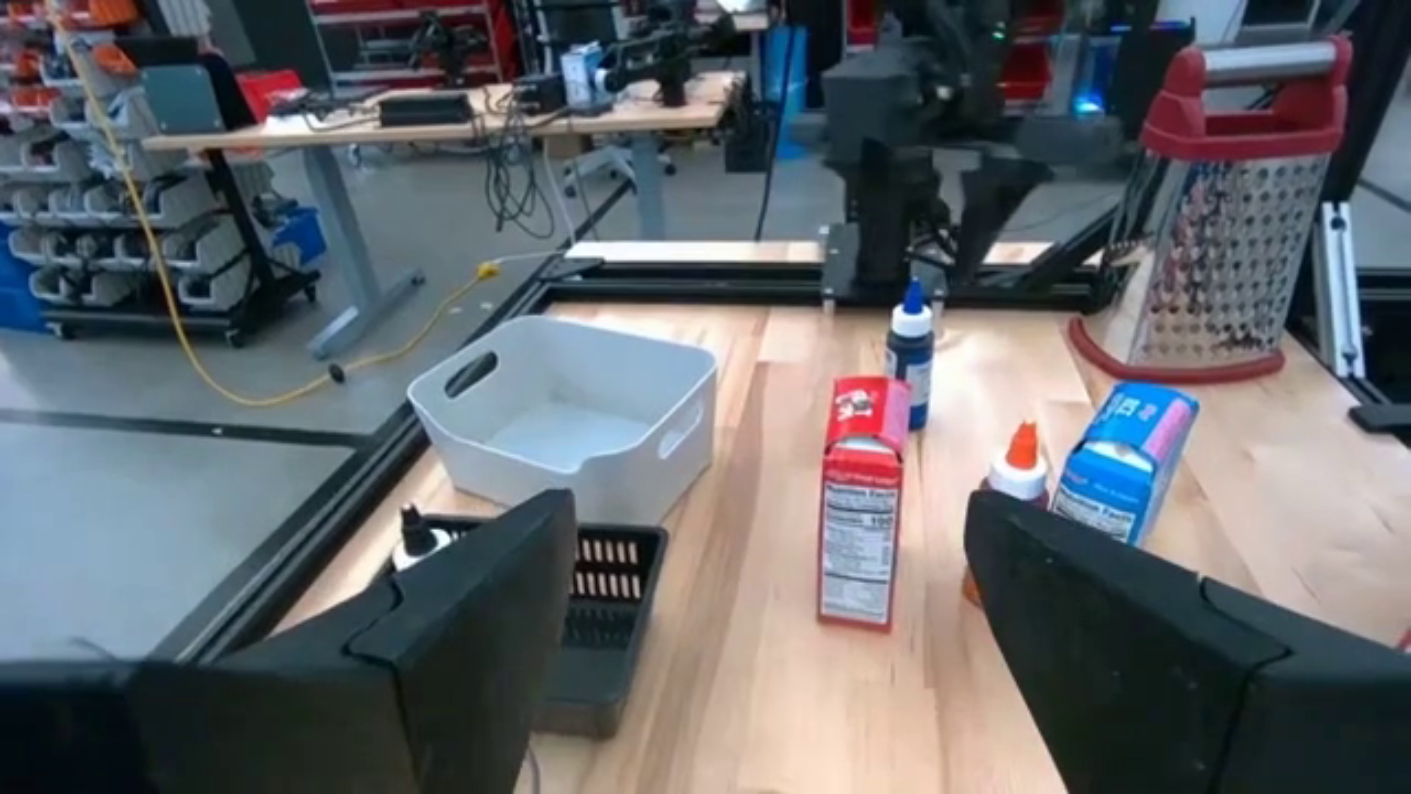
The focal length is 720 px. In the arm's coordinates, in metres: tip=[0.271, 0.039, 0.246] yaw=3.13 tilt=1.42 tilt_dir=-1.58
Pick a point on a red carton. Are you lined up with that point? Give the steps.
Red carton: pixel (860, 510)
Spot straight below the gripper: below the picture
Gap right in the picture ~ 0.054 m
Gap up in the picture ~ 0.195 m
Picture right, in the arm's axes = (cos(yaw), sin(yaw)) = (cos(3.13), sin(3.13)) = (-1.000, 0.012)
Picture up, in the arm's axes = (-sin(yaw), cos(yaw)) = (-0.012, -1.000)
Move = gap right * picture right + gap up * picture up = 0.054 * (-1.000, 0.012) + 0.195 * (-0.012, -1.000) = (-0.056, -0.194) m
Goal = tip + move = (0.271, 0.039) + (-0.056, -0.194) = (0.215, -0.155) m
Distance to move = sqrt((-0.056)**2 + (-0.194)**2) = 0.202 m
Lined up (within 0.02 m)? 0.202 >= 0.02, so no
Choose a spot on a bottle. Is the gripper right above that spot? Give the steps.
Bottle: pixel (1017, 473)
Spot straight below the gripper: below the picture
Gap right in the picture ~ 0.137 m
Gap up in the picture ~ 0.213 m
Picture right, in the arm's axes = (cos(yaw), sin(yaw)) = (cos(3.13), sin(3.13)) = (-1.000, 0.012)
Picture up, in the arm's axes = (-sin(yaw), cos(yaw)) = (-0.012, -1.000)
Move = gap right * picture right + gap up * picture up = 0.137 * (-1.000, 0.012) + 0.213 * (-0.012, -1.000) = (-0.140, -0.211) m
Goal = tip + move = (0.271, 0.039) + (-0.140, -0.211) = (0.131, -0.172) m
Distance to move = sqrt((-0.140)**2 + (-0.211)**2) = 0.253 m
Lined up (within 0.02 m)? 0.253 >= 0.02, so no
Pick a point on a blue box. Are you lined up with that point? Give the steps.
Blue box: pixel (1118, 470)
Spot straight below the gripper: below the picture
Gap right in the picture ~ 0.165 m
Gap up in the picture ~ 0.176 m
Picture right, in the arm's axes = (cos(yaw), sin(yaw)) = (cos(3.13), sin(3.13)) = (-1.000, 0.012)
Picture up, in the arm's axes = (-sin(yaw), cos(yaw)) = (-0.012, -1.000)
Move = gap right * picture right + gap up * picture up = 0.165 * (-1.000, 0.012) + 0.176 * (-0.012, -1.000) = (-0.167, -0.174) m
Goal = tip + move = (0.271, 0.039) + (-0.167, -0.174) = (0.104, -0.135) m
Distance to move = sqrt((-0.167)**2 + (-0.174)**2) = 0.241 m
Lined up (within 0.02 m)? 0.241 >= 0.02, so no
